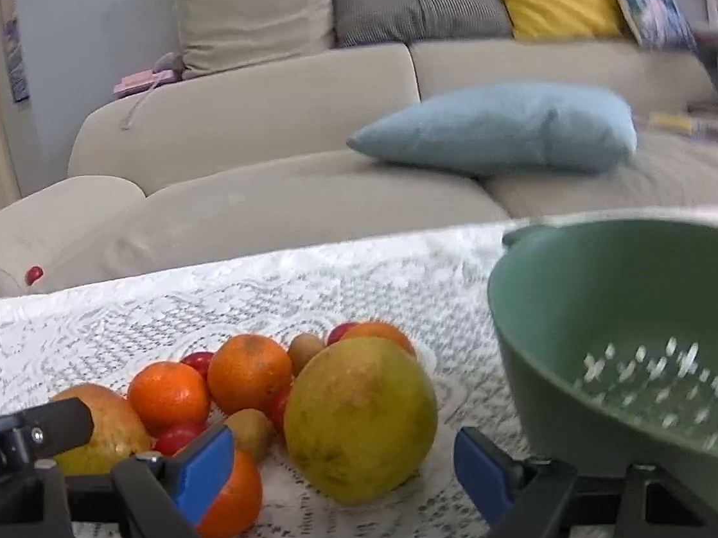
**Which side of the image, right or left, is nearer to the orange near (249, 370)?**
Left

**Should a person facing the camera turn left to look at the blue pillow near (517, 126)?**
Yes

